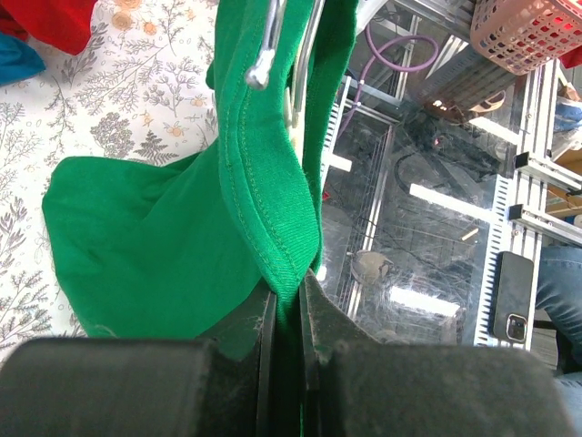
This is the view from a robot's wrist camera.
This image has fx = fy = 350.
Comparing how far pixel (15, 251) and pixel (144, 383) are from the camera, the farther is pixel (15, 251).
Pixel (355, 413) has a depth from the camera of 1.2 inches.
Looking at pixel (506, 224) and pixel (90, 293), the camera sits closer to pixel (90, 293).
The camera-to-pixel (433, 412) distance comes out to 1.2 inches.
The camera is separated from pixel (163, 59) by 21.0 inches.
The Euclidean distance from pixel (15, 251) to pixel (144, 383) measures 21.0 inches.
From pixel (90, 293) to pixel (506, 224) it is 28.2 inches.
